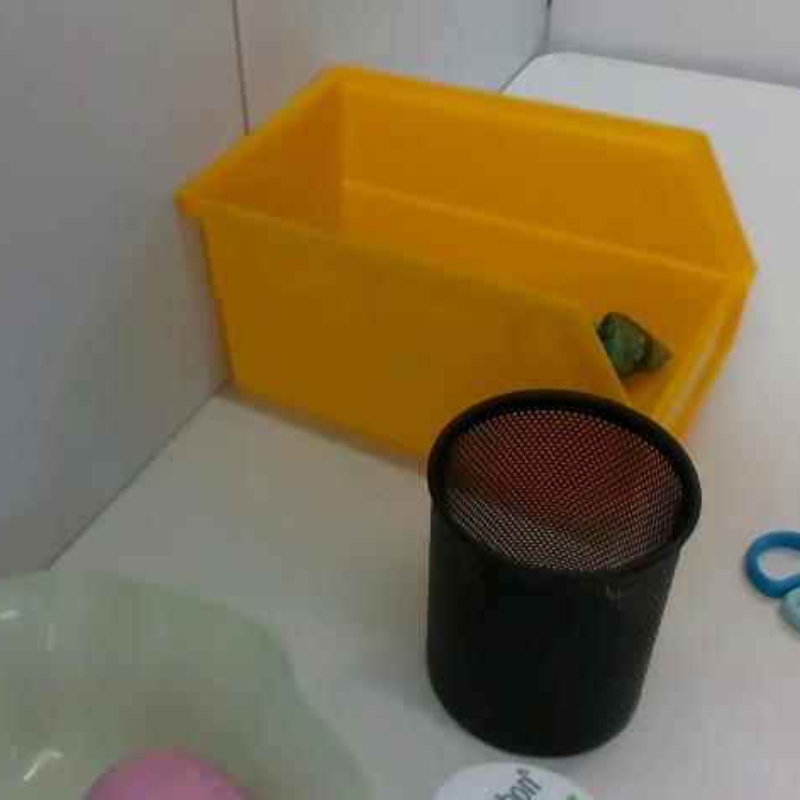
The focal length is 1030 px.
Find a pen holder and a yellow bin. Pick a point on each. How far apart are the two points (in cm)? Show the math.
Pen holder: at (565, 499), depth ≈ 38.3 cm
Yellow bin: at (370, 275), depth ≈ 41.9 cm
Offset in the image plane ≈ 11.1 cm
Depth offset = 41.9 - 38.3 = 3.6 cm
Straight-line distance = sqrt(offset in the image plane^2 + depth offset^2) = sqrt(11.1^2 + 3.6^2) = 11.7 cm
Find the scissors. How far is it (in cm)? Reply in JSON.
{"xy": [799, 588], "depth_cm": 40.8}
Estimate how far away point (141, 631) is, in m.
0.371
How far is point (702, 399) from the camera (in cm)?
45.5
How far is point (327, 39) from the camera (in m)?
0.520
